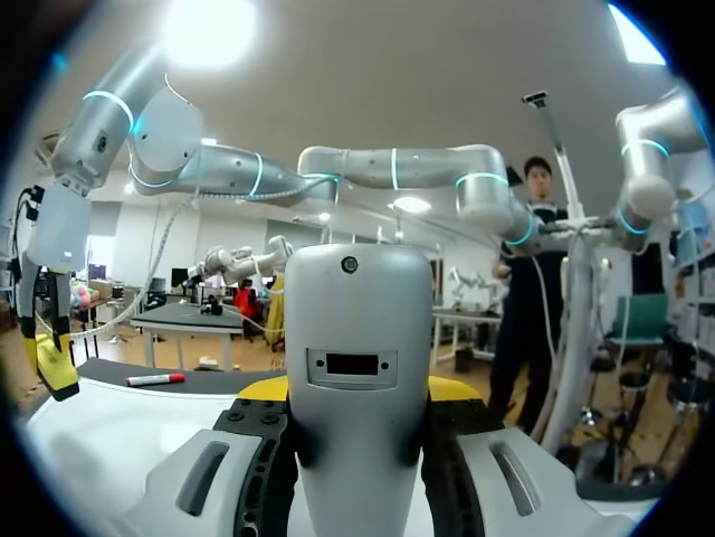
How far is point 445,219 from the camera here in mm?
4575

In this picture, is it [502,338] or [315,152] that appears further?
[502,338]

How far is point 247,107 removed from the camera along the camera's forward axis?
1658mm

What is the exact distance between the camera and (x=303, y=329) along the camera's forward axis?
69 mm

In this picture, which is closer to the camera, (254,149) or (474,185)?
(474,185)

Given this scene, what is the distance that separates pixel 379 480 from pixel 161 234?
5104 millimetres

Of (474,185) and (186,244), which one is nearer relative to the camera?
(474,185)

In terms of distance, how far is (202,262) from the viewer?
1.21 meters

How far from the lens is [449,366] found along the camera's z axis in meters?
2.89

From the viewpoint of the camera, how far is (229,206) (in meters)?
3.97

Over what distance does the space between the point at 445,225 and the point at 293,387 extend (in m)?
5.06

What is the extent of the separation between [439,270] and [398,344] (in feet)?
17.23

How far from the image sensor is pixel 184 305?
1.63m

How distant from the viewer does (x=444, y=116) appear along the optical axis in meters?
1.84

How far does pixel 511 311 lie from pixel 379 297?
1394 millimetres

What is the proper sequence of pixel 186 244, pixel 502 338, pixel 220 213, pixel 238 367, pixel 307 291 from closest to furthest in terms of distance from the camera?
pixel 307 291 < pixel 502 338 < pixel 238 367 < pixel 186 244 < pixel 220 213

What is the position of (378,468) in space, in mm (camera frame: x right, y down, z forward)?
(5, 68, 64)

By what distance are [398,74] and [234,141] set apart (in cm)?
199.4

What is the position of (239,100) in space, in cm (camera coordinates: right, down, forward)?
(-115.2, -165.1, 151.9)

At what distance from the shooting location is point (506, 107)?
1.49 meters

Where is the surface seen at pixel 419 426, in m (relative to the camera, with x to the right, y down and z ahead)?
(0.021, 0.055, 0.073)

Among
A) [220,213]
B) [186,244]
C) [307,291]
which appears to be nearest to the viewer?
[307,291]

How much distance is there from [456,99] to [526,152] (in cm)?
127.9
